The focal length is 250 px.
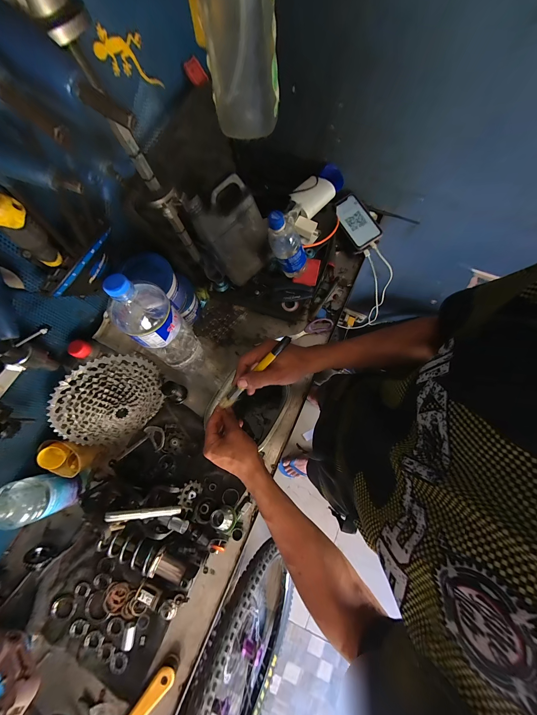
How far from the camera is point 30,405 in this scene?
41.3 centimetres

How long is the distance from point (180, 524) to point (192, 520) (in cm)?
2.7

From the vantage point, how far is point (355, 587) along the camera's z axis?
33.1cm

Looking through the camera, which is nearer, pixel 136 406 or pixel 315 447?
pixel 136 406

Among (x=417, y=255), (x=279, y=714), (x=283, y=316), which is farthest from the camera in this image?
(x=279, y=714)

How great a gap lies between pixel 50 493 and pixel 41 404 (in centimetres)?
17.4

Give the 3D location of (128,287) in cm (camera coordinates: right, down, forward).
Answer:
(-18.4, -9.1, 33.8)

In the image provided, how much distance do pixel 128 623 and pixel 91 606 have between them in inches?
3.05

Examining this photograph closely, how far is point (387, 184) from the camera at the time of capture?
2.515 feet

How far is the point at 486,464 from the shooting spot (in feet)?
0.617

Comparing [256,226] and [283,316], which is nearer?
[256,226]

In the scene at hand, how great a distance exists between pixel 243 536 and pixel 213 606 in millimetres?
134

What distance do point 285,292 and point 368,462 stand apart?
0.411 m

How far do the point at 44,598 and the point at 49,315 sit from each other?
53.3 cm

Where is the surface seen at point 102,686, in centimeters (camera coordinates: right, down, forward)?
(-29.7, 59.0, 44.9)

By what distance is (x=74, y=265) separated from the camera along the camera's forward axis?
35.4 centimetres

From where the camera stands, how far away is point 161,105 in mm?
450

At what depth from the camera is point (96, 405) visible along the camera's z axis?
459 millimetres

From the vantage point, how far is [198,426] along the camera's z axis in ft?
1.883

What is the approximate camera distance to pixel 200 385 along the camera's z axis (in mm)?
619

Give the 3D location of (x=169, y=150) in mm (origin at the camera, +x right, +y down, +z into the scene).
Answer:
(-183, -382, 479)

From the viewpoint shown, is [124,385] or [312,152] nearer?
[124,385]

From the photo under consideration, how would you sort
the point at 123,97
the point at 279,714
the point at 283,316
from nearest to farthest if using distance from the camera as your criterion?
the point at 123,97 < the point at 283,316 < the point at 279,714
